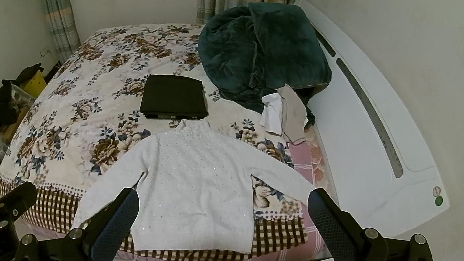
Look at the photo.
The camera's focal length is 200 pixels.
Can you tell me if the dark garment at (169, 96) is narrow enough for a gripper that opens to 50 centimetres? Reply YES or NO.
YES.
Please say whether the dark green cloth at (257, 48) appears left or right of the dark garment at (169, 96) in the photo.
Right.
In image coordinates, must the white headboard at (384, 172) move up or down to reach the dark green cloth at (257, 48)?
Up.
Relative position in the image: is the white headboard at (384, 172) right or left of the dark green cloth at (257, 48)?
Right.
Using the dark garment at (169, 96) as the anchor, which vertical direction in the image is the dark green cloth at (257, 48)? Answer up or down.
Up.
